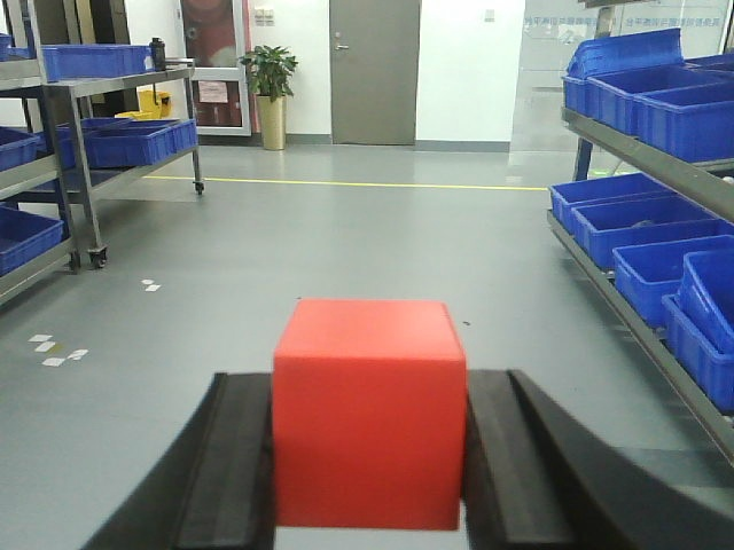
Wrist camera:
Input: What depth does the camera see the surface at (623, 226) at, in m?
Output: 2.448 meters.
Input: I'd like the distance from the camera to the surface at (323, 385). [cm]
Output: 9.5 centimeters.
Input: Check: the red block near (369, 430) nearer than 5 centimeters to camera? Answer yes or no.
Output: No.
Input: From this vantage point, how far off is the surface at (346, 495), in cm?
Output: 10.1 centimeters.
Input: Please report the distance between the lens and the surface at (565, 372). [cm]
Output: 190.3 centimeters.
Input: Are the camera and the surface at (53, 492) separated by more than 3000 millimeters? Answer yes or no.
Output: No.
